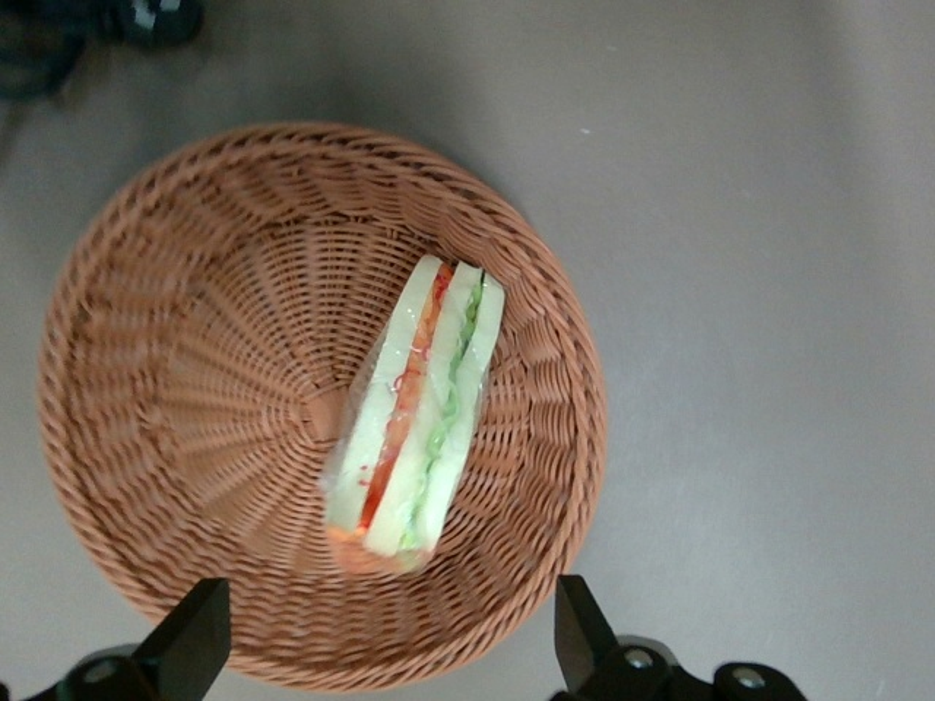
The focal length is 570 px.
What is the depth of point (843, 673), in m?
0.334
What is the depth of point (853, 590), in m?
0.327
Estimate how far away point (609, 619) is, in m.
0.341
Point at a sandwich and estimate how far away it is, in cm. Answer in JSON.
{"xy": [417, 418], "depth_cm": 25.2}
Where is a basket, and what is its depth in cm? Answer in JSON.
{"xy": [190, 365], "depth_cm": 30.5}
